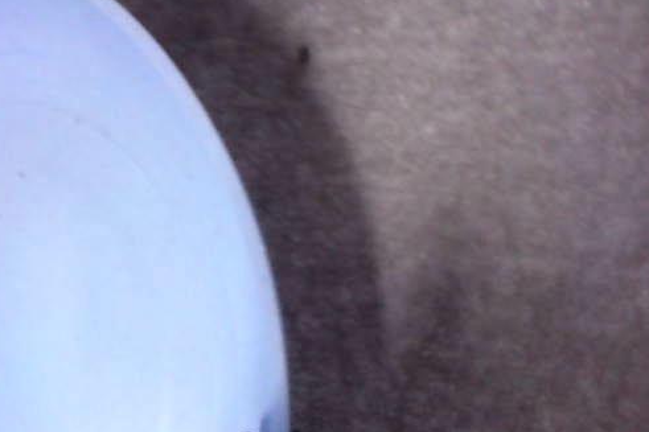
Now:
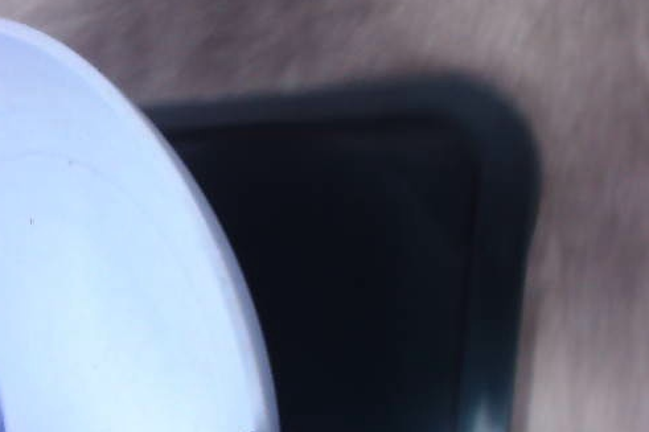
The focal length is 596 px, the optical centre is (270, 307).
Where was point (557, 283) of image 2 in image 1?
out of view
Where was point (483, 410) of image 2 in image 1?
out of view
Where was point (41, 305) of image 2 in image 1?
out of view
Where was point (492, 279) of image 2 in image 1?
out of view
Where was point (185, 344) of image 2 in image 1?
out of view
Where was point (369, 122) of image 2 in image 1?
out of view
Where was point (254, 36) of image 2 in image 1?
out of view
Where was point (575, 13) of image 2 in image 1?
out of view
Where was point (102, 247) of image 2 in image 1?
out of view
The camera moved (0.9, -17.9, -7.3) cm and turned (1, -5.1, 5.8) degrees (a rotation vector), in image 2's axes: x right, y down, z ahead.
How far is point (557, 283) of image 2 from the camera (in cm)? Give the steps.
Match in image 1: out of view, so can't triangulate
Depth: about 14.4 cm
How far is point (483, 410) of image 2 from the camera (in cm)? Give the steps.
Match in image 1: out of view, so can't triangulate
Depth: about 15.1 cm
